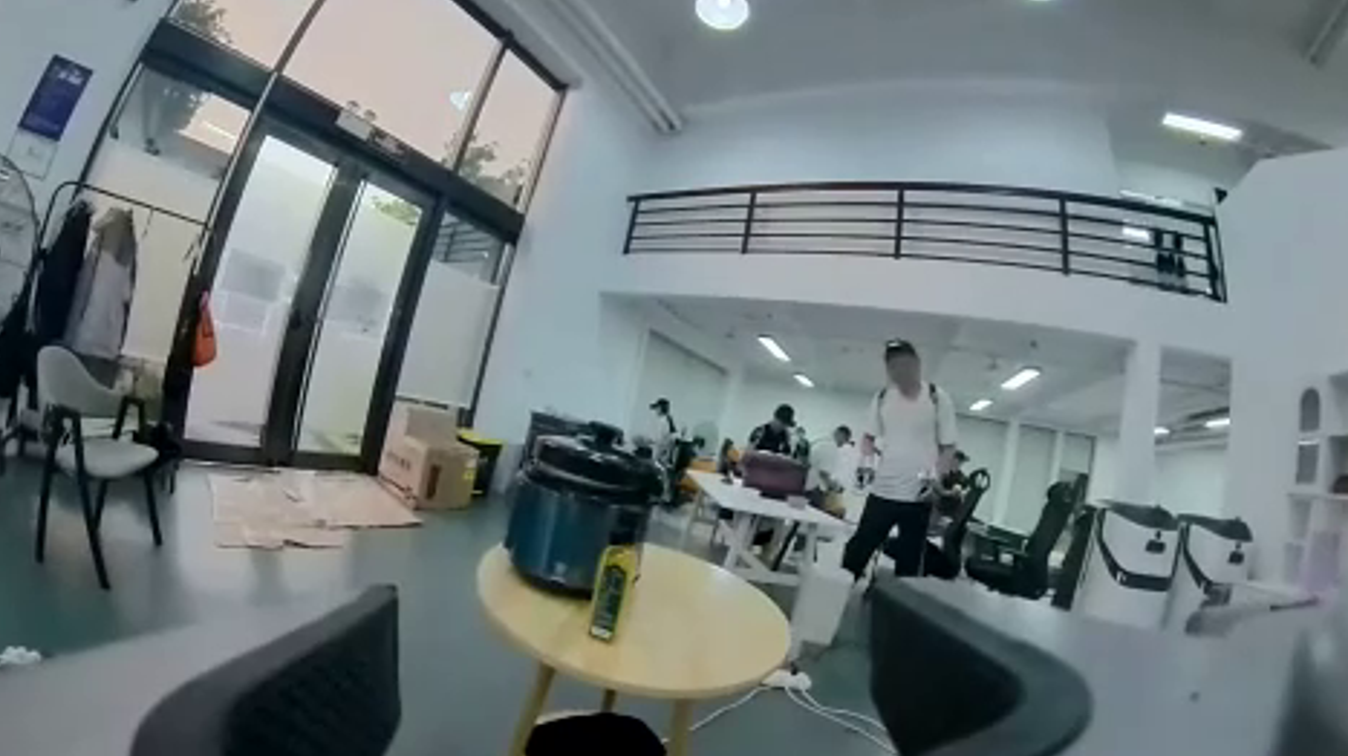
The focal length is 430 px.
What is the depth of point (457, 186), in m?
3.516
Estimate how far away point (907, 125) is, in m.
3.680
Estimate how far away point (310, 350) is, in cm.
279.0
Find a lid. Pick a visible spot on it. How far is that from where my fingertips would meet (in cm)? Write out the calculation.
Where the fingertips would meet: at (673, 579), depth ≈ 11.0 cm
Lid: at (593, 466), depth ≈ 70.0 cm
Ahead = object depth - fingertip depth = 70.0 - 11.0 = 59.0 cm
Right of the fingertips ≈ -9.1 cm
Down from the fingertips ≈ 8.8 cm
Distance = sqrt(ahead^2 + right^2 + down^2) = sqrt(59.0^2 + (-9.1)^2 + 8.8^2) = 60.3 cm
